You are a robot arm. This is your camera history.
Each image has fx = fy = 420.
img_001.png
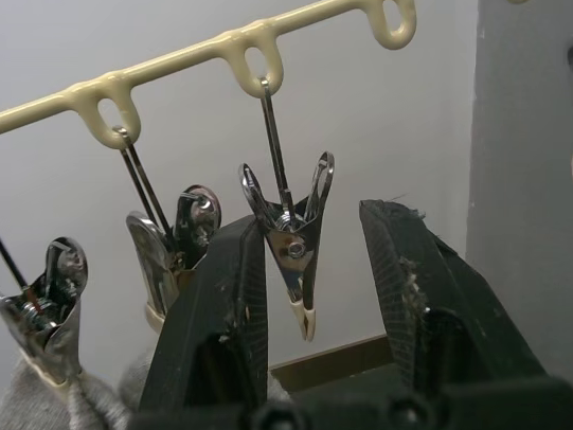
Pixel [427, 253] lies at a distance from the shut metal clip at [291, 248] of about 52 millimeters.
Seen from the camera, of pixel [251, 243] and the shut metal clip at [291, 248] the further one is the shut metal clip at [291, 248].
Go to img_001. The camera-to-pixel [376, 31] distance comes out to 145 millimeters.
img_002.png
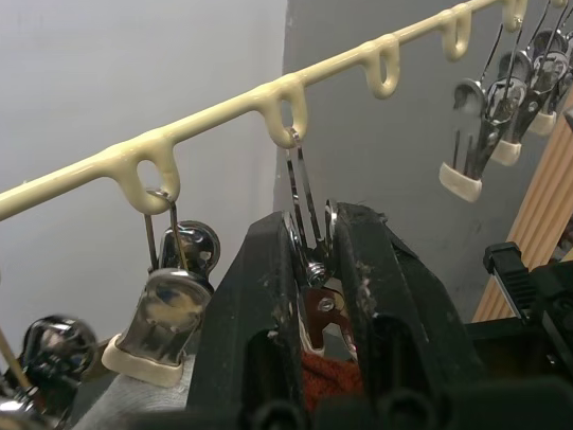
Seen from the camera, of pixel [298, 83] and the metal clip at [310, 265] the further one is pixel [298, 83].
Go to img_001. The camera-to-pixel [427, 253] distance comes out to 76 millimeters.
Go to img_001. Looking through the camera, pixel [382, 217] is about 90 millimeters away.
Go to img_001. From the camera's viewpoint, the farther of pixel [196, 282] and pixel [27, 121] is pixel [27, 121].
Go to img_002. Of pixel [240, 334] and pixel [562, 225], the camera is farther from pixel [562, 225].
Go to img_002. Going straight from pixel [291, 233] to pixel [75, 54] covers 772 millimeters.
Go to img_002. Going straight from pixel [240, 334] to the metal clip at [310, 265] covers 37 millimeters.
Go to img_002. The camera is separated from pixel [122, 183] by 107 millimeters.
